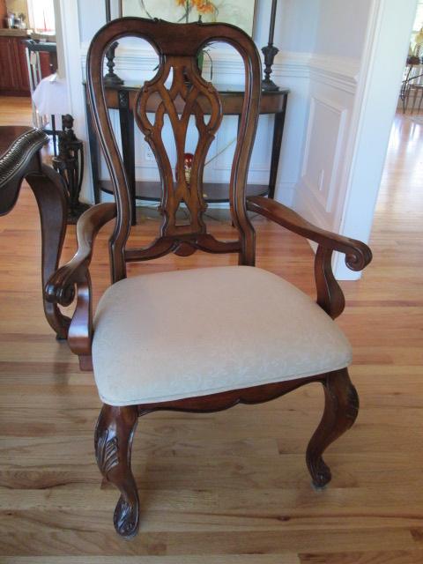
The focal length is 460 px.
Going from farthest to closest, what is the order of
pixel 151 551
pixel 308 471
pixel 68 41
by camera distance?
pixel 68 41 > pixel 308 471 > pixel 151 551

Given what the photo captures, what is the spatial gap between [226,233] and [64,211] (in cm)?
126

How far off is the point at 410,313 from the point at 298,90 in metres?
1.53

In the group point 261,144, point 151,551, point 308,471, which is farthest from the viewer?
point 261,144

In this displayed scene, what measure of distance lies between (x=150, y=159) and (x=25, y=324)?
149 cm

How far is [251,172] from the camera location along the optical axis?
2916 mm

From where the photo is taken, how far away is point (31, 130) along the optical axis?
3.99 feet

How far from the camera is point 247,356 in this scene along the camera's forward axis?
85 cm

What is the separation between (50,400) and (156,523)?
51 cm

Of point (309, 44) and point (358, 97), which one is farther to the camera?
point (309, 44)

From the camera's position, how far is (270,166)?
2.69 metres

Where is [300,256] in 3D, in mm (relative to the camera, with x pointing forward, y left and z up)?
(2344, -460, 129)

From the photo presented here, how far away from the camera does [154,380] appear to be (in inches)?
31.6

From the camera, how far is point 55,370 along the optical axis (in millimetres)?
1459

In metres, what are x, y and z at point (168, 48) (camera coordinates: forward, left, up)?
(1.08, 0.10, 0.55)

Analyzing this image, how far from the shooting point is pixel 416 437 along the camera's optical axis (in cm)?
128

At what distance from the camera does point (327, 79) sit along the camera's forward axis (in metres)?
2.28

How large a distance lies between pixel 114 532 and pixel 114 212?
0.73 metres

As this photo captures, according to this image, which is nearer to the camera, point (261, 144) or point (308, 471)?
point (308, 471)

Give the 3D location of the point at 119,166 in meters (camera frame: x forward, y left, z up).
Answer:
(1.08, 0.22, 0.27)

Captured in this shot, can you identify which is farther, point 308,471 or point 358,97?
point 358,97

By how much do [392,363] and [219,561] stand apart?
92cm

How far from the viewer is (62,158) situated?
99.6 inches
